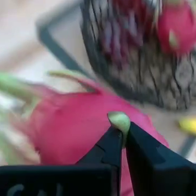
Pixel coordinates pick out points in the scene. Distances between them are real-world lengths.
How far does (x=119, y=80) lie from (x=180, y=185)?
34.3 centimetres

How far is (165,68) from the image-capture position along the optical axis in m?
0.416

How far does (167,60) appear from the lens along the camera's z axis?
420 millimetres

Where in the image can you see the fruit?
(76, 134)

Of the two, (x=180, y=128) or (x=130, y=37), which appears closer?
(x=130, y=37)

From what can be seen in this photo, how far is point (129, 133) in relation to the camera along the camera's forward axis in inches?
3.52

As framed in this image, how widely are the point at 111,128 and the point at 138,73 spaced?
31.8 centimetres

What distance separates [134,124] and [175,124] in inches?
13.35

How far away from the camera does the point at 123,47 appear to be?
0.350 meters

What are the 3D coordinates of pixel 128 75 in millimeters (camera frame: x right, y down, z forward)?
(67, -51, 385)

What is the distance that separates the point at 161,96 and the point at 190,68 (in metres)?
0.122

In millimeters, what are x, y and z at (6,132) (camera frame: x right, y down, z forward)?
(-155, 58, 303)

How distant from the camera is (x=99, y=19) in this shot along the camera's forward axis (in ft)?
1.235

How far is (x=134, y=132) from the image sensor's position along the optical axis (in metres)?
0.089

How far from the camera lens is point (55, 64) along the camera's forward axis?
1.149 feet

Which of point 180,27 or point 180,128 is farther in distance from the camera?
point 180,128

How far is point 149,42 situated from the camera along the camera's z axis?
1.362ft

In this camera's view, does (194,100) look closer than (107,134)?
No

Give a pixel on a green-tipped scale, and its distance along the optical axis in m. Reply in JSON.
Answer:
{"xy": [119, 120], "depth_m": 0.094}
